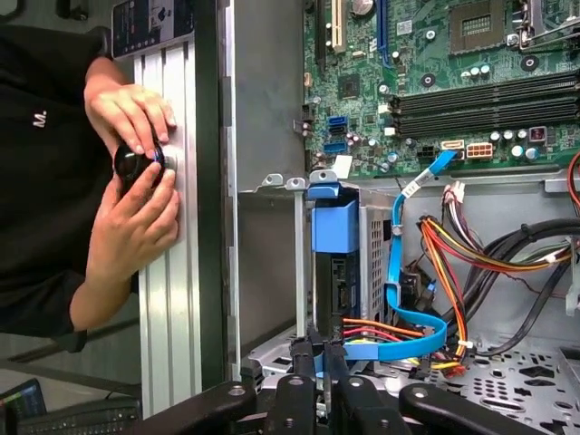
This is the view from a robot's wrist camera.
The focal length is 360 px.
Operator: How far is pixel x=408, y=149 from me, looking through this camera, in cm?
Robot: 32.8 cm
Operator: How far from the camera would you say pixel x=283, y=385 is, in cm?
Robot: 11.3 cm
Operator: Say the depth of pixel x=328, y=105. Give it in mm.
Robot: 363 mm
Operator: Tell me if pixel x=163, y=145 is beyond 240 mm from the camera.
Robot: yes
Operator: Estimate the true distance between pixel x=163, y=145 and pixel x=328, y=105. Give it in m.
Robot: 0.239 m
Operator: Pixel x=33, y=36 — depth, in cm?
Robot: 54.4 cm
